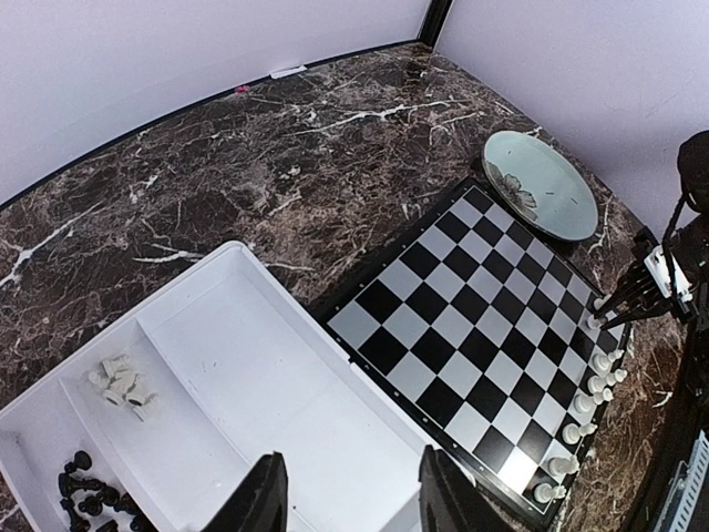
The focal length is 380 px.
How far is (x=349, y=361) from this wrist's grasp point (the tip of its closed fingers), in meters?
0.18

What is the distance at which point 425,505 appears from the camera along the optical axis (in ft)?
0.28

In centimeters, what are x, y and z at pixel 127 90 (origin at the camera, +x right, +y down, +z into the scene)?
(-26.5, -21.6, 37.8)

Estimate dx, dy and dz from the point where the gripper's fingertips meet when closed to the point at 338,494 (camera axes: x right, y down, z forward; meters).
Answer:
(-0.007, 0.115, 0.157)

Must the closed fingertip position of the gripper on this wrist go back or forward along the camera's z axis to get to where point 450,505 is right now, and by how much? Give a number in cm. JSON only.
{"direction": "back", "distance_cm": 2.6}

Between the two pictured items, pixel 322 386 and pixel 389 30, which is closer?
pixel 322 386

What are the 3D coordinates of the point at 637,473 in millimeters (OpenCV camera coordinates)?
(325, 229, 291)

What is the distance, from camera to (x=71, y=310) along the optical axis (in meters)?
0.28

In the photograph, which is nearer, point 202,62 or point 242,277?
point 242,277

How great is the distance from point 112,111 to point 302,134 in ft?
0.80

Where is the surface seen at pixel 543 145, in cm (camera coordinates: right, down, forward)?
(30.5, -18.7, 51.1)

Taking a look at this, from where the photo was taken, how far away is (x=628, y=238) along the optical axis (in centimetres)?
48.6

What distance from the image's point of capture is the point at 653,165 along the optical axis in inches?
20.19

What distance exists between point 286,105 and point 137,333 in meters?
0.34

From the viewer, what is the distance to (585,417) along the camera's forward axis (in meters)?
0.30

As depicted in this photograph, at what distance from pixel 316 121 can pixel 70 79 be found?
309mm

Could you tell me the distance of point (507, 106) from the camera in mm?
593

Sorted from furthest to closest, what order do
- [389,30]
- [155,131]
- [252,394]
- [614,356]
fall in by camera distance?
[389,30] > [155,131] > [614,356] > [252,394]

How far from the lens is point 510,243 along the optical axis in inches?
15.54

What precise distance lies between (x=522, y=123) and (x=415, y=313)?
0.45m

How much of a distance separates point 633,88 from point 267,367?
0.70 metres

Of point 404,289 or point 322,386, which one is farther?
point 404,289

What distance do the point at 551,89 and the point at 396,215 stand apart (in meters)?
0.48

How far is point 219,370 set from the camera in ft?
0.93

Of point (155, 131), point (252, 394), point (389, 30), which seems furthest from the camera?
point (389, 30)

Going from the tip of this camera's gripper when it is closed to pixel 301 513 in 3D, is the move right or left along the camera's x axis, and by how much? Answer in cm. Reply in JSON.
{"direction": "left", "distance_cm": 3.4}

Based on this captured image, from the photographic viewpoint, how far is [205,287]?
30.6cm
